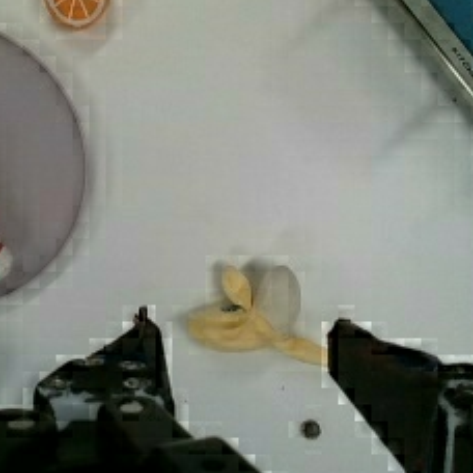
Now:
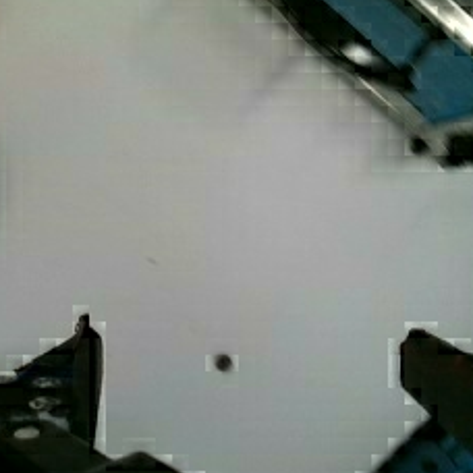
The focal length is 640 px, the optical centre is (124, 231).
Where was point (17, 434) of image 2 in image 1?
on the gripper
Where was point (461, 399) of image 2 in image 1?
on the gripper
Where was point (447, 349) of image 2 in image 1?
on the gripper
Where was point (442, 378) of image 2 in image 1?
on the gripper
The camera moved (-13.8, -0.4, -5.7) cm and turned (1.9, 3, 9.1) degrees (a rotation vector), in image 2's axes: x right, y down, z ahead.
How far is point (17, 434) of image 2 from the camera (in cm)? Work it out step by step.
Same point in image 1: it moves with the camera, so can't triangulate
Depth: about 10.1 cm
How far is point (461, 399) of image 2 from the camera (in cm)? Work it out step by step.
Same point in image 1: it moves with the camera, so can't triangulate
Depth: about 14.2 cm
